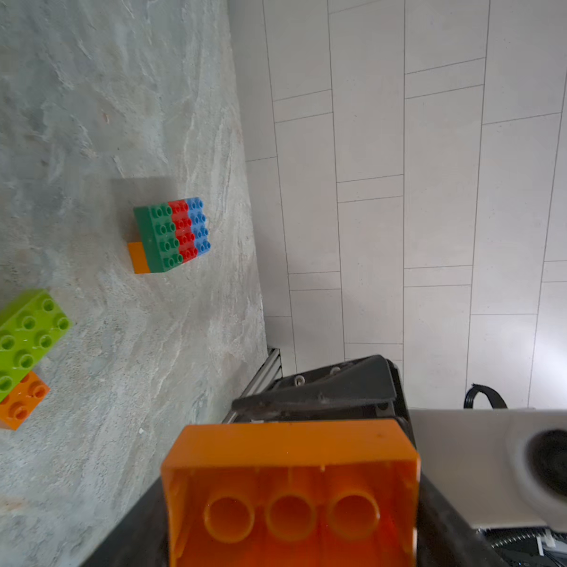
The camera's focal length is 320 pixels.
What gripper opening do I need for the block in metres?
0.033 m.
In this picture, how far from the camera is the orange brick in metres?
0.072 m.
